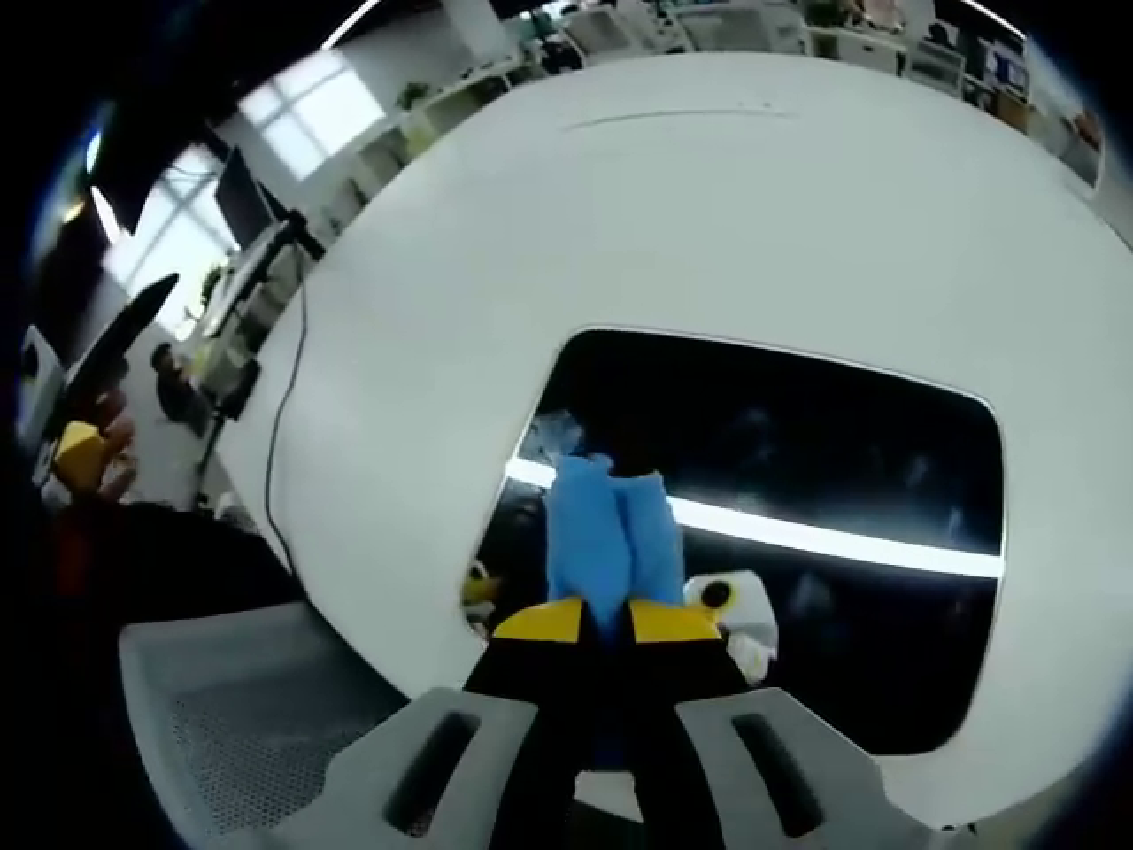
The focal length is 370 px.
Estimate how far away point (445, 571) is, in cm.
16.1
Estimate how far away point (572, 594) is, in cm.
10.4
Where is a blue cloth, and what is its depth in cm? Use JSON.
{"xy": [611, 540], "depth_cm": 11.1}
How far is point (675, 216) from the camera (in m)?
0.216
